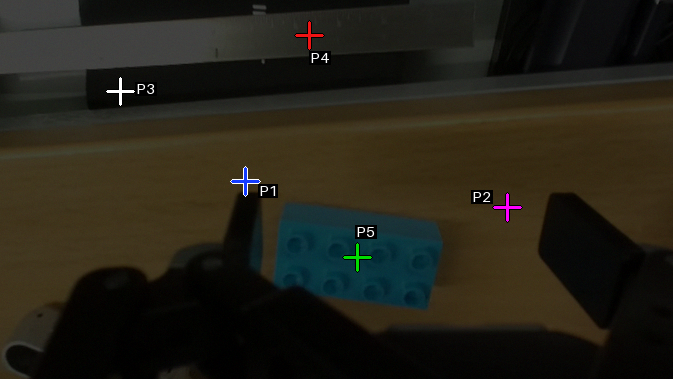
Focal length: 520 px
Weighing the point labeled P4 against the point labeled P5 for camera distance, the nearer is the point labeled P5.
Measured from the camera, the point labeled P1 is 21.4 centimeters away.
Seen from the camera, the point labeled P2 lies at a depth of 21.6 centimeters.
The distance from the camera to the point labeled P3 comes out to 32.3 centimeters.
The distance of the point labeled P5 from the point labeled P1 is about 5.6 centimeters.
